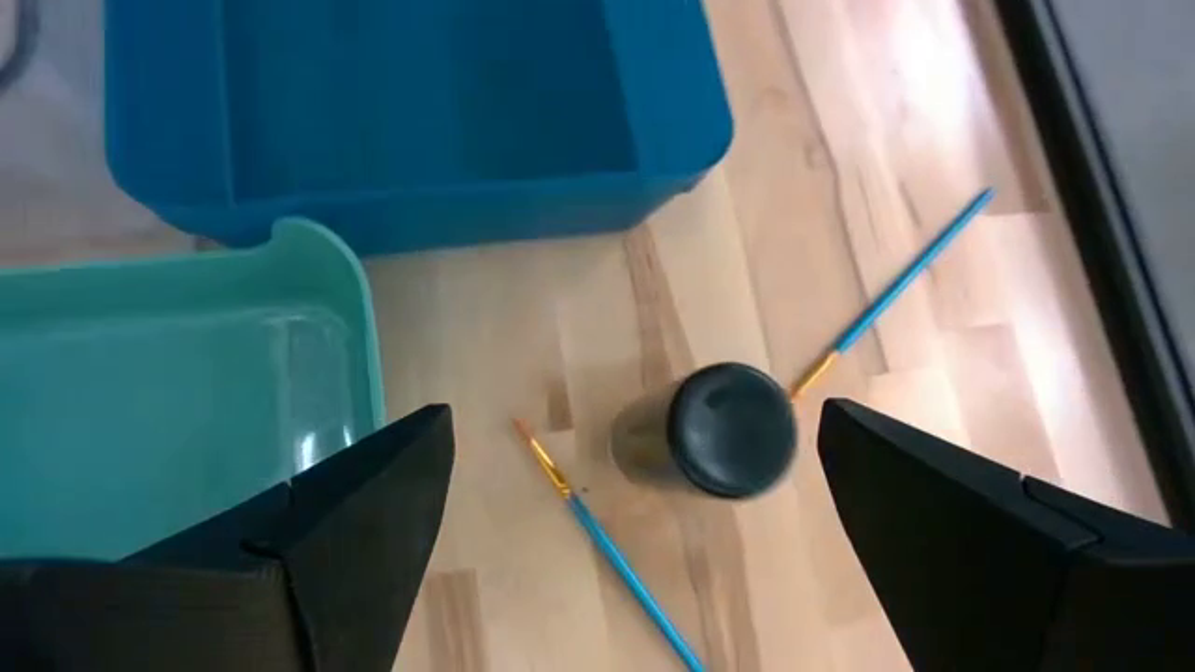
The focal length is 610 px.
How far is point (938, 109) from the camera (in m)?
0.312
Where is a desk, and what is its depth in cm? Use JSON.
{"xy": [878, 168], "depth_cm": 29.6}
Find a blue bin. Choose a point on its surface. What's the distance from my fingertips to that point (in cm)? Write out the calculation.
Where the fingertips would meet: at (652, 434), depth ≈ 10.9 cm
Blue bin: at (430, 112), depth ≈ 25.6 cm
Forward = object depth − fingertip depth = 25.6 − 10.9 = 14.7 cm
Right of the fingertips ≈ -7.9 cm
Down from the fingertips ≈ -11.0 cm
Total distance = √(forward² + right² + down²) = √(14.7² + (-7.9)² + (-11.0)²) = 20.0 cm
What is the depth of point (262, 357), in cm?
21.9
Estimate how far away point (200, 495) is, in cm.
20.6
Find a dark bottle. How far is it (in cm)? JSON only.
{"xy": [719, 430], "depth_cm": 14.6}
